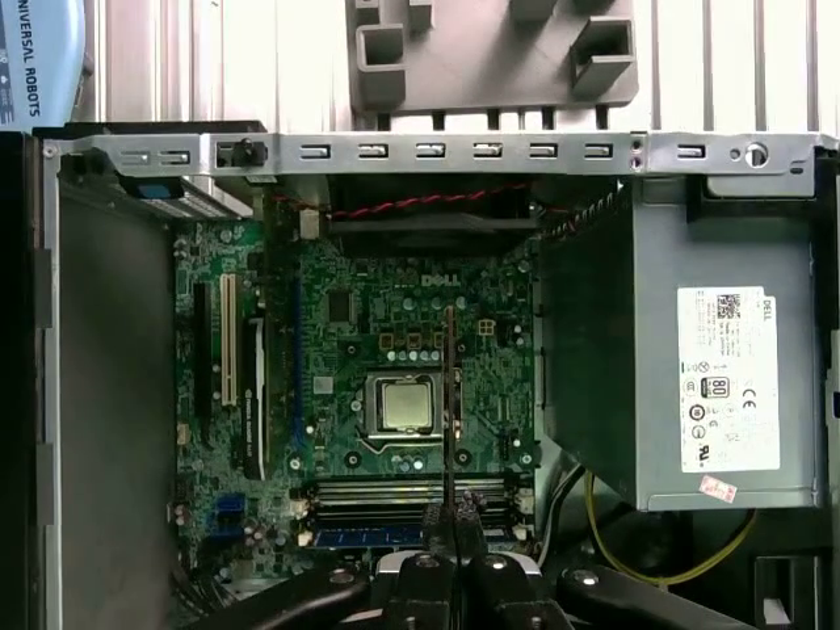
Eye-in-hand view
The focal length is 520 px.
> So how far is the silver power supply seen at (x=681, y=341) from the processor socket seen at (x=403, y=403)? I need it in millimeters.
186 mm.
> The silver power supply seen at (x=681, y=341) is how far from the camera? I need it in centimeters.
21.7 cm.
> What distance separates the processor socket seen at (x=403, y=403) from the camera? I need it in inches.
13.8 in.
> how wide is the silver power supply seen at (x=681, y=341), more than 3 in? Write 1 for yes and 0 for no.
1
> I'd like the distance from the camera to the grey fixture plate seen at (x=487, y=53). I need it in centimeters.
37.0 cm.
